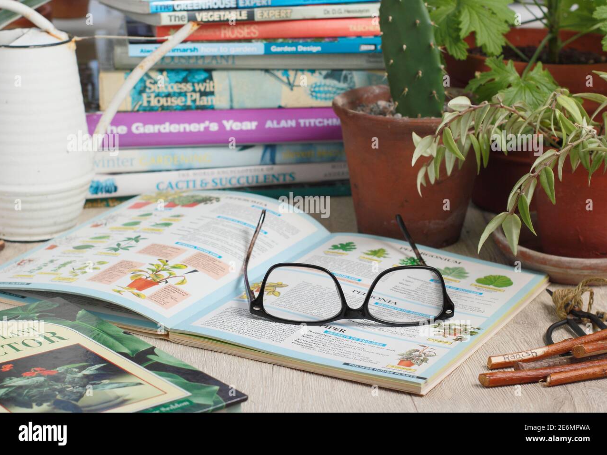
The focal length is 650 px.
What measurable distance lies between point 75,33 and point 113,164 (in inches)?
17.2

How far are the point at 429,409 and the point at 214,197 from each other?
44 cm

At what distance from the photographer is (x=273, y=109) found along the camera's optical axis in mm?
910

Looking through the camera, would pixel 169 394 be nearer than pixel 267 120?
Yes

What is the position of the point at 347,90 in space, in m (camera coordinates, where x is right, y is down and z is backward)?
(0.06, -0.18, -0.87)

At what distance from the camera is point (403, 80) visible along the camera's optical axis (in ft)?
2.39

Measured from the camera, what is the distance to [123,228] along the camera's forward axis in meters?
0.75

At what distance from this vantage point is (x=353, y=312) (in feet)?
1.91

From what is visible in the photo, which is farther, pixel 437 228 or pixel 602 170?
pixel 437 228

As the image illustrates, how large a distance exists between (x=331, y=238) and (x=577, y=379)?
331 mm

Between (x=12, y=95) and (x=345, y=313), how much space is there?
1.46ft

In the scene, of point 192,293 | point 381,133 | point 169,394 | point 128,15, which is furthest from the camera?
point 128,15

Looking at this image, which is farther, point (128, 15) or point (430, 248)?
point (128, 15)

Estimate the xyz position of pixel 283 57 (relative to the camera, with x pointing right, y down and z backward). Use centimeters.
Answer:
(-3, -23, -89)

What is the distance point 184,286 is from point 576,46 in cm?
67

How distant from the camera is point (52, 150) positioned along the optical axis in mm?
742

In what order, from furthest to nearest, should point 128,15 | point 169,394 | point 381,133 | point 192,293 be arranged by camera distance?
point 128,15, point 381,133, point 192,293, point 169,394

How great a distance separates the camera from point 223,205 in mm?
796

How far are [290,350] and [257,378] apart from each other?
0.12 ft

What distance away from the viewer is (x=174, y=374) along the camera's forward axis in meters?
0.49

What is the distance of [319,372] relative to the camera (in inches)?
20.6

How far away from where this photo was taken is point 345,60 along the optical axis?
90cm

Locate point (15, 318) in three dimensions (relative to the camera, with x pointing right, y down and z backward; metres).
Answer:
(-0.25, 0.08, -0.57)
